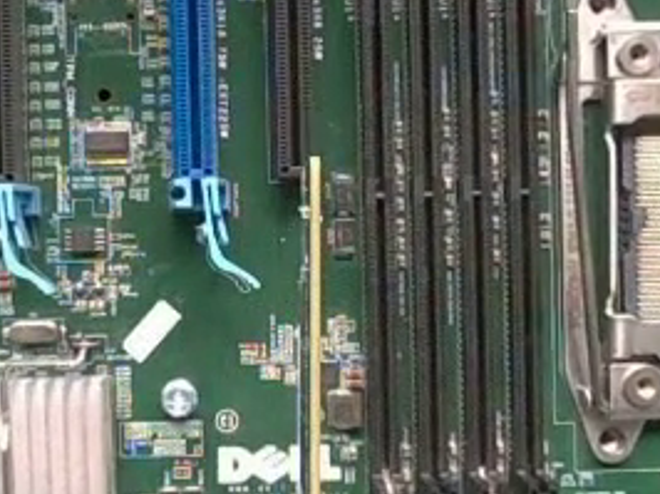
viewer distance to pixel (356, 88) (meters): 0.21
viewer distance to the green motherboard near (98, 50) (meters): 0.21
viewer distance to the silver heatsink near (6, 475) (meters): 0.20
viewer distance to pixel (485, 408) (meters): 0.21
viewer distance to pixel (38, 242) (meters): 0.21
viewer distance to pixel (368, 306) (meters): 0.21
